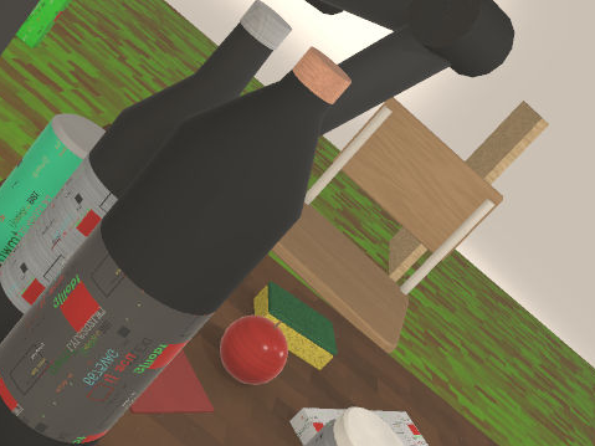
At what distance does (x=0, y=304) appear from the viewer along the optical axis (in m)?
0.536

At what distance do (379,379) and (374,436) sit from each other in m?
0.392

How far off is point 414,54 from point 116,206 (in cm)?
33.1

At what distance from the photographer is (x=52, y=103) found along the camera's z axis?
2.681 m

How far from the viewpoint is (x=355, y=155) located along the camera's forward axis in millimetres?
2136

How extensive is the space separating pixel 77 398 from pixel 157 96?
19.3cm

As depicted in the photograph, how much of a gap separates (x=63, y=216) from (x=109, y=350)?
0.115 metres

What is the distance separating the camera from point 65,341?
0.443 metres

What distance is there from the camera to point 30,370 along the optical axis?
0.454m

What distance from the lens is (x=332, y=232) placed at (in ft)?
7.054

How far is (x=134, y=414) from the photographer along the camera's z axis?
0.597 meters

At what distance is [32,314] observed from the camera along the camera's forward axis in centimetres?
46.4

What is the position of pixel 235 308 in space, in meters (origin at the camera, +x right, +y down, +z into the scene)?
(-0.067, 0.092, 0.833)

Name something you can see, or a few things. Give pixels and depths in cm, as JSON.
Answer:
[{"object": "bottle", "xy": [149, 276], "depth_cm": 42.2}, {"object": "sponge", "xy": [298, 324], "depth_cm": 83.3}]

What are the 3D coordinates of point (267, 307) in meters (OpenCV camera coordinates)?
(-0.032, 0.091, 0.831)

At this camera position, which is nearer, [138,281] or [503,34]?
[138,281]
